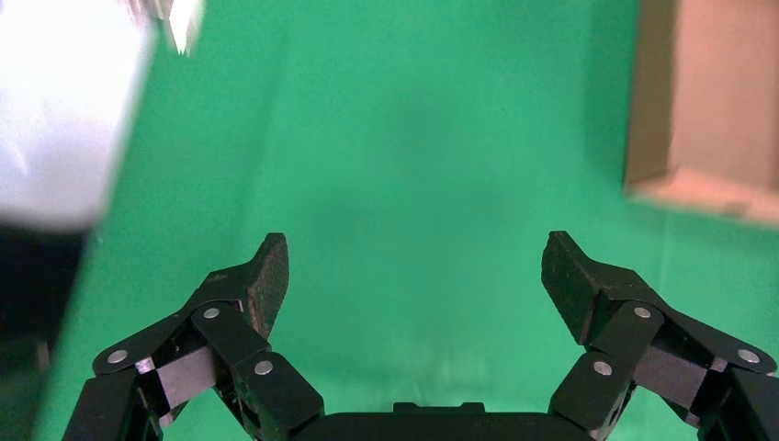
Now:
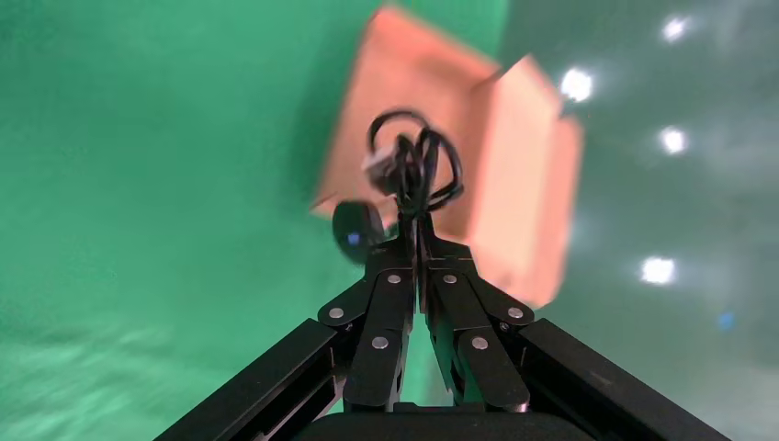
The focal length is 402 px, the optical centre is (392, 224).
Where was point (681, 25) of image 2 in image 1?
out of view
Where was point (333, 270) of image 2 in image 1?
[641, 244]
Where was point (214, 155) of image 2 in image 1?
[487, 113]
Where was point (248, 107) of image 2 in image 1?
[516, 46]
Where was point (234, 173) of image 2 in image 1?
[512, 132]
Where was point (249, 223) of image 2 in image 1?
[538, 193]
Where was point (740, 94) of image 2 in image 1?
out of view
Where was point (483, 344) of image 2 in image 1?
on the gripper
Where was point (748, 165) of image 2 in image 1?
out of view
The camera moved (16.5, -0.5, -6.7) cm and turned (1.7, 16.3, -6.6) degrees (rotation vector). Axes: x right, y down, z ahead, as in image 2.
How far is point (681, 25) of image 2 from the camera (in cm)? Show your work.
Match in image 1: out of view, so can't triangulate
Estimated depth ≈ 78.8 cm
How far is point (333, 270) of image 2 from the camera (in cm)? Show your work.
Match in image 1: (641, 244)
Lens distortion: small
Without the rotation = (641, 244) rotated by (-1.7, -16.3, 6.6) degrees = (500, 272)
Shift in x = 500 - 333 = 167 px
Pixels from centre = 500 - 392 = 108 px
Depth = (focal length × move right - pixels from centre × move ahead) / shift = (402 × 16.5 - 108 × (-6.7)) / 167 = (6633 - (-723.6)) / 167 = 7356.6 / 167 = 44.1 cm
